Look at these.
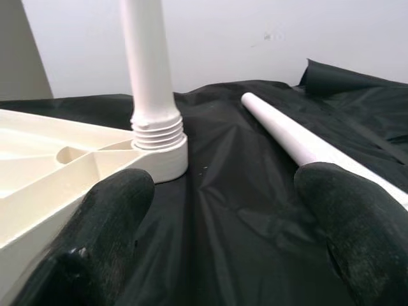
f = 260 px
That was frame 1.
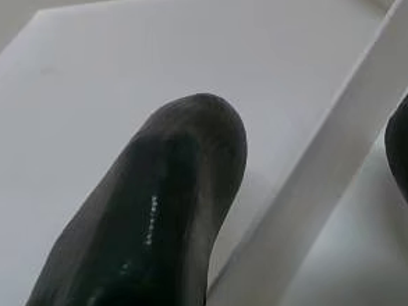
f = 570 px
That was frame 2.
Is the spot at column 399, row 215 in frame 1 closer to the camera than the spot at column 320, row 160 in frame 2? Yes
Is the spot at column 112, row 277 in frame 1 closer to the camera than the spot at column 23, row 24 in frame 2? Yes
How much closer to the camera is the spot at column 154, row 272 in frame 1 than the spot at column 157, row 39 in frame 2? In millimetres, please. 23 mm
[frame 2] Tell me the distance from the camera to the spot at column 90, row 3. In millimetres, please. 175 mm
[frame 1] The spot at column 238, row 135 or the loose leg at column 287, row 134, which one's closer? The loose leg at column 287, row 134
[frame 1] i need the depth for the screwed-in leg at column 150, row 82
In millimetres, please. 223 mm
